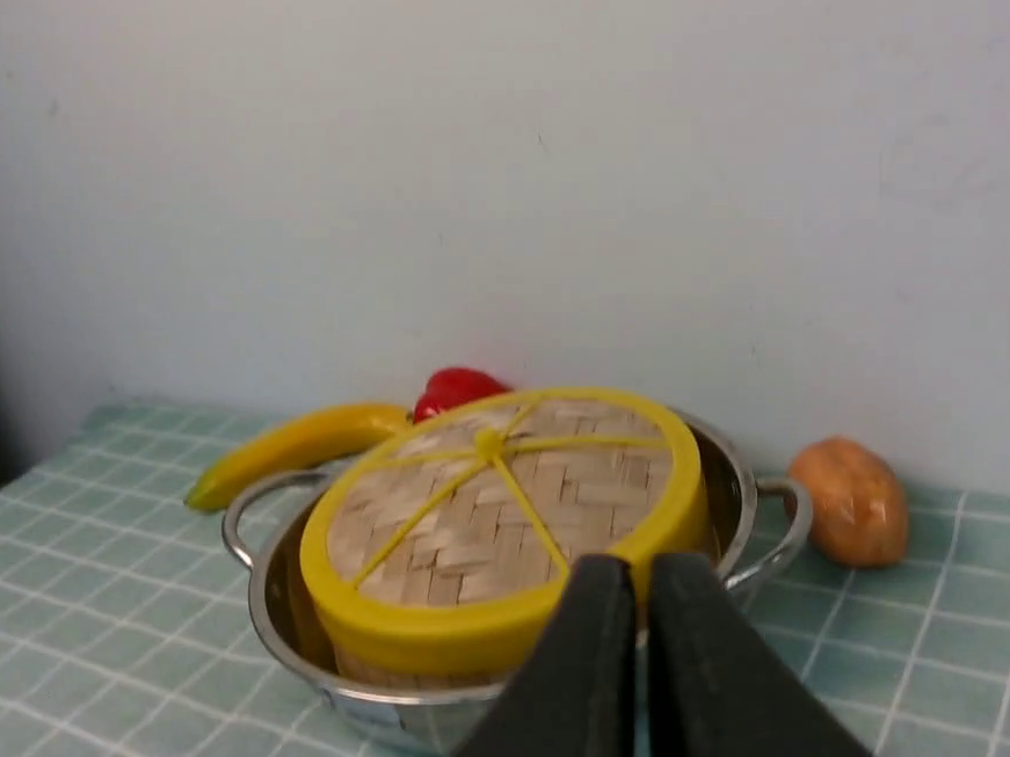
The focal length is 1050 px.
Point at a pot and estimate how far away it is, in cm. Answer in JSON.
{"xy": [422, 720], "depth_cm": 49.2}
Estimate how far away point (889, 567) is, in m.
0.600
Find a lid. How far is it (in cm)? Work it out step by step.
Pixel: (546, 477)
Opposite edges: (324, 621), (687, 427)
Span in the image = sqrt((687 - 324)^2 + (621 - 427)^2) = 412 px
Actual span ≈ 21.8 cm
Distance = focal length * actual span / span in the image = 1050 * 21.8 / 412 = 55.6 cm
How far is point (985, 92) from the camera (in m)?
0.542
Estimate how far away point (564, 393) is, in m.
0.658
